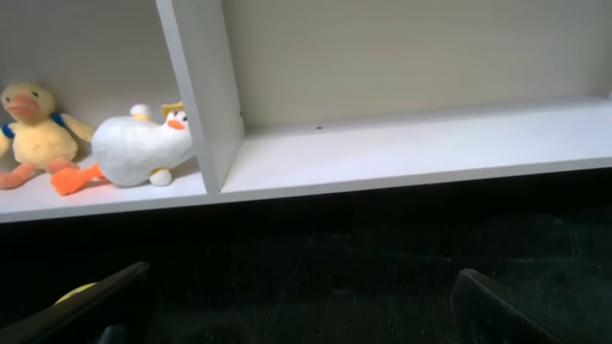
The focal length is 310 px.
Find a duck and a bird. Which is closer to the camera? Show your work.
Duck: at (34, 134), depth ~ 37.7 cm
Bird: at (143, 152), depth ~ 31.8 cm
Depths: 31.8 < 37.7
Answer: bird
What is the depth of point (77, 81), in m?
0.42
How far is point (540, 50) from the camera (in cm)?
43.5
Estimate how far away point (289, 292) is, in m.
0.30
